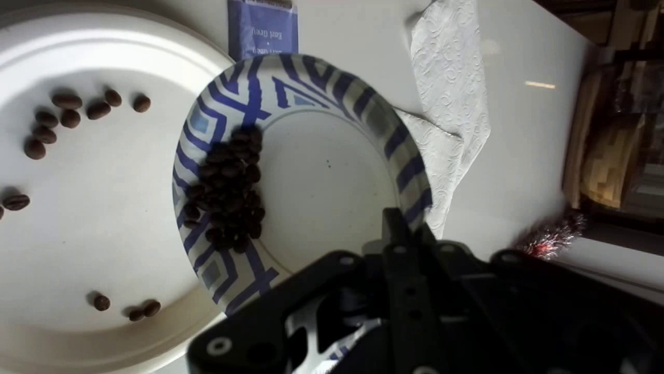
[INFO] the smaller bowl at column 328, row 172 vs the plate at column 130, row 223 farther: The plate.
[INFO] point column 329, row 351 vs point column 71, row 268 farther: Point column 71, row 268.
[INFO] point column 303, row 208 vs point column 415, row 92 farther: Point column 415, row 92.
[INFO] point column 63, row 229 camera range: 21 centimetres.
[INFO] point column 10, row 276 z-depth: 20 centimetres.
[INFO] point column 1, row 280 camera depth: 20 centimetres.
